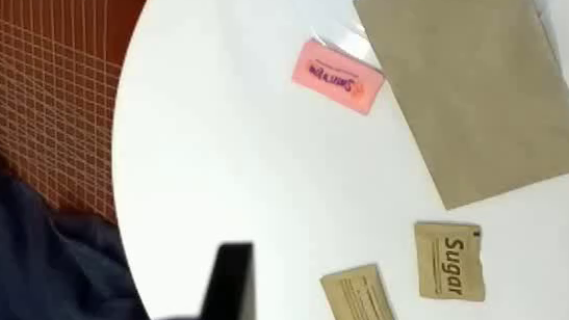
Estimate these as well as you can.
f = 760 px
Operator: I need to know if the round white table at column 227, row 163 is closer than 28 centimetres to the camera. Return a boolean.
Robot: False
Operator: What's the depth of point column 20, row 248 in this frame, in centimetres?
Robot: That's 95.1 centimetres.
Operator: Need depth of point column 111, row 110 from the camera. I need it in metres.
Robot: About 0.895 metres.
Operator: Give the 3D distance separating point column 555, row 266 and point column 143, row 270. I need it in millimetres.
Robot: Around 329 millimetres, point to point.
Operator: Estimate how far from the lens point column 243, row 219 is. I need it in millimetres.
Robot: Somewhere near 596 millimetres.
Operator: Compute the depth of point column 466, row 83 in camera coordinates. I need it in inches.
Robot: It's 19.8 inches away.
